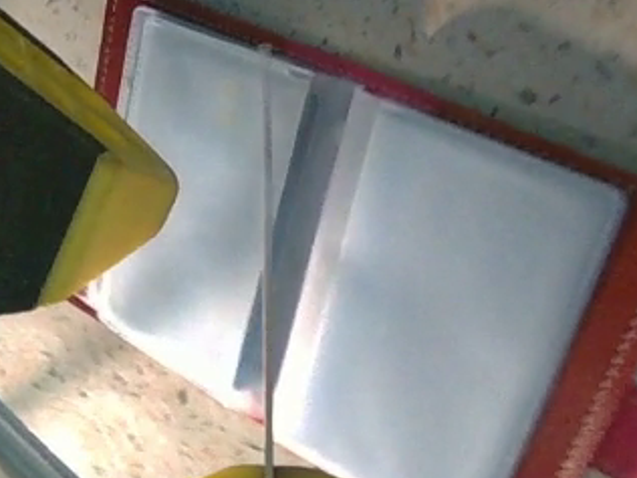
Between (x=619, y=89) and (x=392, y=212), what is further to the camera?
(x=392, y=212)

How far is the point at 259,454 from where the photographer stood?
22.9 cm

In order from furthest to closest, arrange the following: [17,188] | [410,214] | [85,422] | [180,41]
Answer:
[85,422]
[180,41]
[410,214]
[17,188]

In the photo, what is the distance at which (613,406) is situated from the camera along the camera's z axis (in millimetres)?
163

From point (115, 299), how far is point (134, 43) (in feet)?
0.25

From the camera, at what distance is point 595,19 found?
155 millimetres

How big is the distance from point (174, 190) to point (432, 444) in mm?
83

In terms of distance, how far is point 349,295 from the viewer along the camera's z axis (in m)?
0.19

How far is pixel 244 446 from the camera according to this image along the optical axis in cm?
23.2

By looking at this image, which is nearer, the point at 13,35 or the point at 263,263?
the point at 13,35

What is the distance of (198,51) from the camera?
19.6 cm

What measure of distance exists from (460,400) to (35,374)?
17.0cm

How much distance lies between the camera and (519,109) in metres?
0.17

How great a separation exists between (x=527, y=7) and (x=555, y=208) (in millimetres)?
41

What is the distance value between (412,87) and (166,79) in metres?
0.07

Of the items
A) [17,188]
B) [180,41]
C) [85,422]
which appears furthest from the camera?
[85,422]

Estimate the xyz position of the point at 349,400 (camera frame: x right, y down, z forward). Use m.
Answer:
(0.007, 0.039, 0.195)

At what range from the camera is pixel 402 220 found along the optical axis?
6.96 inches

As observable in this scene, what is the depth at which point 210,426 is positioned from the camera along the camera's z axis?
23.8 centimetres

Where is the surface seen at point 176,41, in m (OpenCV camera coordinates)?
(-0.037, -0.051, 0.200)

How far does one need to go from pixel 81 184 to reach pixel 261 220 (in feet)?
0.21

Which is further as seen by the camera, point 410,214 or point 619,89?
point 410,214

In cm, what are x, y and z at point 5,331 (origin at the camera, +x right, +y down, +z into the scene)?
(-11.7, 3.5, 28.7)
